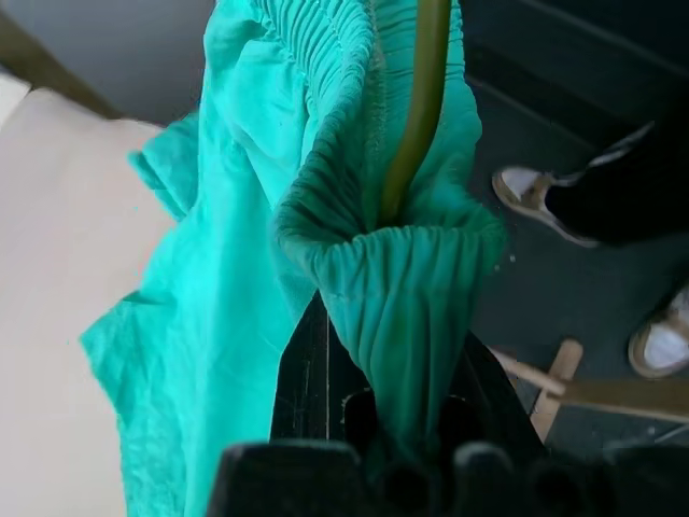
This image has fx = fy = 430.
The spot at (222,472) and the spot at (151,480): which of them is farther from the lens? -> the spot at (151,480)
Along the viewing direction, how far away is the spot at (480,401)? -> around 6.2 cm
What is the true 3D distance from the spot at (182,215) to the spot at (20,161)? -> around 24.7 cm
